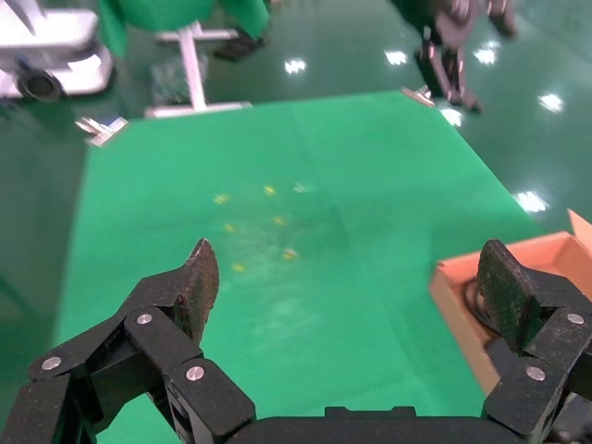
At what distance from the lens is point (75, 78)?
6.921 feet

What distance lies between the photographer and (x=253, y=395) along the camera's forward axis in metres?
0.372

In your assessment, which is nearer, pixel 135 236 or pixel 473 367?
pixel 473 367

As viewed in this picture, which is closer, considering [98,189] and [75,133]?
[98,189]

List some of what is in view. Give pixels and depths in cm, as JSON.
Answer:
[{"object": "box", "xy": [556, 255], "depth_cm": 47.6}]

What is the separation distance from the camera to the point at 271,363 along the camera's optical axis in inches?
15.50

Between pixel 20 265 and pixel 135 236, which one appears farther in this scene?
pixel 20 265

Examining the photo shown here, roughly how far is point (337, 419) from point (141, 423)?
34.9 cm

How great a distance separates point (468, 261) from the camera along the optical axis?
43.4 centimetres

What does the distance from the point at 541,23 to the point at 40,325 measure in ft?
10.392

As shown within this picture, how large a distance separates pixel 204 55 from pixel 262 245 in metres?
2.302

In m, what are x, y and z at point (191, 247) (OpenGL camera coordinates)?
(-0.125, -0.031, -0.497)

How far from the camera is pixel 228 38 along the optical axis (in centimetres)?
267.9

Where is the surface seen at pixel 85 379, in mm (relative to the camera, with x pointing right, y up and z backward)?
(-46, -35, -90)

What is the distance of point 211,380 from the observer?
0.081 m

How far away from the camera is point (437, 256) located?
19.48 inches

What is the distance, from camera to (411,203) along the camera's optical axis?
0.562m

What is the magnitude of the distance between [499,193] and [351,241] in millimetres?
257
